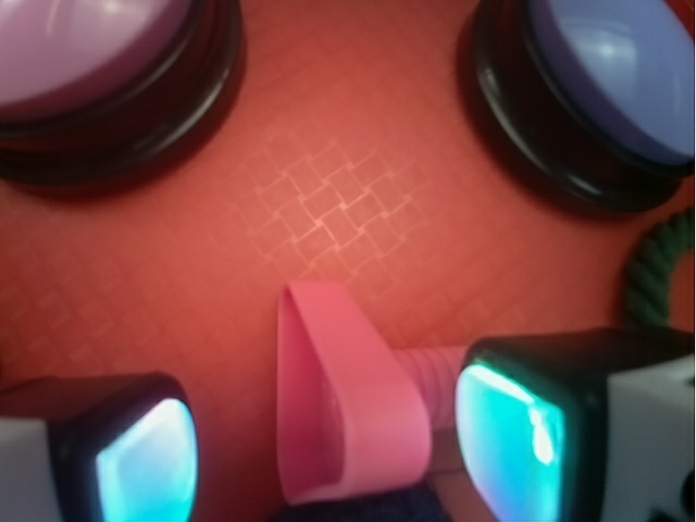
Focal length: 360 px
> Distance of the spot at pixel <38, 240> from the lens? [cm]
8.8
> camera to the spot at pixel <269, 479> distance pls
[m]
0.087
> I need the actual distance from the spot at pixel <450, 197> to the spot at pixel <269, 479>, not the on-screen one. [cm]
9.0
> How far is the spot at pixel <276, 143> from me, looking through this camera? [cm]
9.9
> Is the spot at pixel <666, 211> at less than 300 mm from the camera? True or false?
True.
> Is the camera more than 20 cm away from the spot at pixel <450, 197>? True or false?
False.
